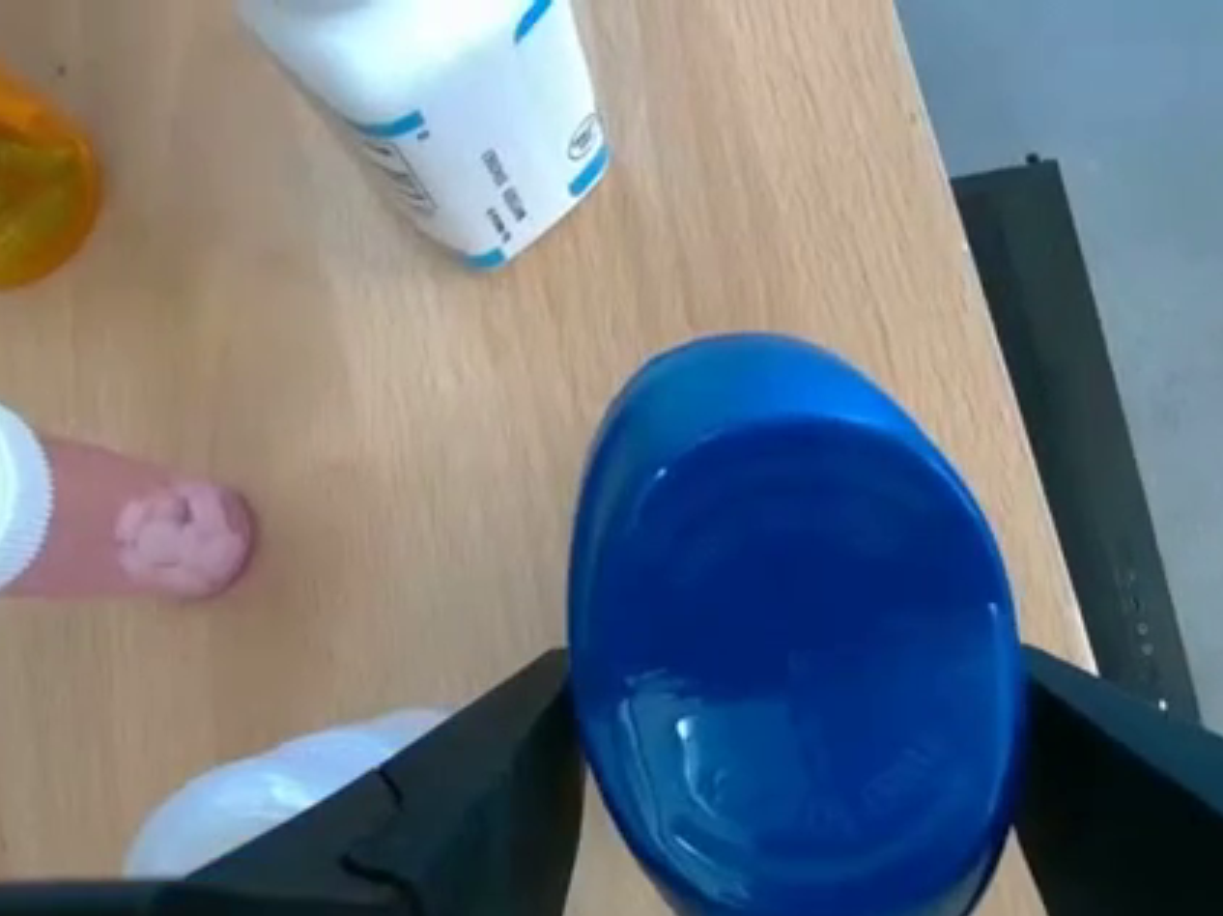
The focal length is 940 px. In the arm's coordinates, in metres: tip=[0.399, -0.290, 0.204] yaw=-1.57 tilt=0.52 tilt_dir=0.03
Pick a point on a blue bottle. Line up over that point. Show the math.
Blue bottle: pixel (789, 691)
Where the gripper would land: (805, 683)
Error right in the image: about -0.004 m
Error up in the image: about -0.001 m
Image right, in the arm's axes = (cos(yaw), sin(yaw)) = (cos(-1.57), sin(-1.57)) = (0.001, -1.000)
Image up, in the arm's axes = (-sin(yaw), cos(yaw)) = (1.000, 0.001)
Move = error right * image right + error up * image up = -0.004 * (0.001, -1.000) + (-0.001) * (1.000, 0.001) = (-0.001, 0.004) m
Target = tip + move = (0.399, -0.290) + (-0.001, 0.004) = (0.398, -0.286) m
Length of the move = sqrt((-0.001)^2 + 0.004^2) = 0.004 m
Lined up before the move (within 0.02 m)? 0.004 < 0.02, so yes
